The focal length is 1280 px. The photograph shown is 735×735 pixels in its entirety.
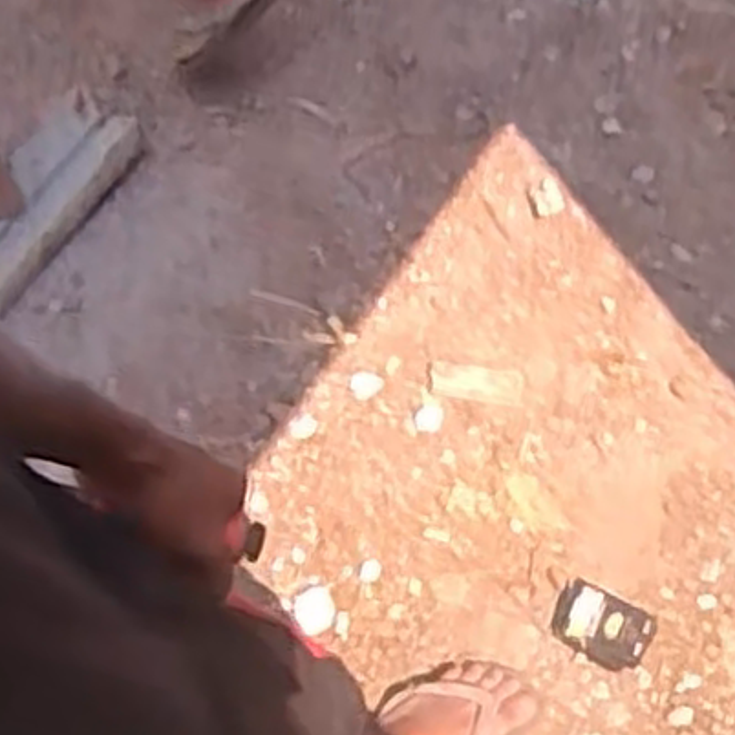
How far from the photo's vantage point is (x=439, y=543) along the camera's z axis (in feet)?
4.821

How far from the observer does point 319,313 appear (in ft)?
5.240

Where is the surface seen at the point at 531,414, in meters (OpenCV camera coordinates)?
(0.199, 0.057, 1.540)

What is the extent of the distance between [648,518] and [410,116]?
0.629m

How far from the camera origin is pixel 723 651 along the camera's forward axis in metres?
1.398

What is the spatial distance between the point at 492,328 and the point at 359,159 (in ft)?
0.981

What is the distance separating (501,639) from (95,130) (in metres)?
0.815

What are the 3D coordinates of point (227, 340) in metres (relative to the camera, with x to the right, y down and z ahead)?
(-0.171, -0.031, 1.594)

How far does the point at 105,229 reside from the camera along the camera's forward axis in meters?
1.654

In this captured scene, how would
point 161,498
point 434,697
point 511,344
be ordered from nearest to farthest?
point 161,498 → point 434,697 → point 511,344

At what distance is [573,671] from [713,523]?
24.3cm

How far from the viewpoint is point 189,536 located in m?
0.705

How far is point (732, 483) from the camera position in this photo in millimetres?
1477

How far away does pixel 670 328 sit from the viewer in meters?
1.581

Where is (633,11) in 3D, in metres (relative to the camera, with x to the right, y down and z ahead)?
(0.371, -0.493, 1.778)

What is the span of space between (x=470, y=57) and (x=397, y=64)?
0.327 feet

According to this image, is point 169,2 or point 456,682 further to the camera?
point 169,2

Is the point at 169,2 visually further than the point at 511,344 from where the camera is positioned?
Yes

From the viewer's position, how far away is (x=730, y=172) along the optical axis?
1639mm

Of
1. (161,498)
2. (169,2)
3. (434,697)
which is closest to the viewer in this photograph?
(161,498)

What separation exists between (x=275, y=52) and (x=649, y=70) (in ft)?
1.661

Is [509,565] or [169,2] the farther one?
[169,2]

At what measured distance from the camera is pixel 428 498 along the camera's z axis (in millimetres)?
1504
